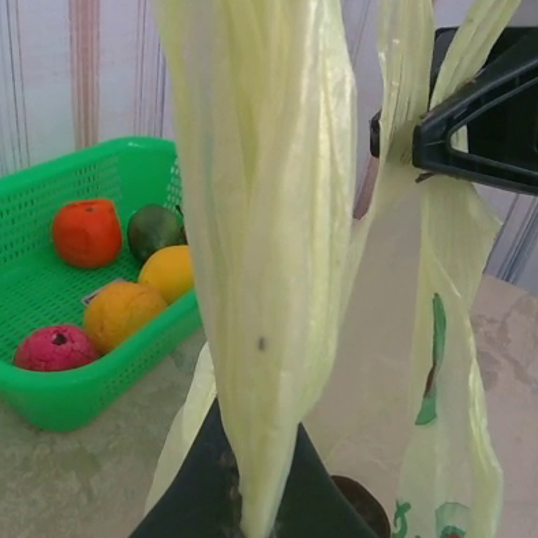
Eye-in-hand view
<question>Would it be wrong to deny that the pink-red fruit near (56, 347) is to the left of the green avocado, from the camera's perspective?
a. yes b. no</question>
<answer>a</answer>
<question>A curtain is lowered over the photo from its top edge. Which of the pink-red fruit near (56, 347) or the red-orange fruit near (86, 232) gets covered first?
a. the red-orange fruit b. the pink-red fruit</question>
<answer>a</answer>
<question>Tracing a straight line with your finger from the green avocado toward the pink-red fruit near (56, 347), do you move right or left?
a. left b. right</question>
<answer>a</answer>
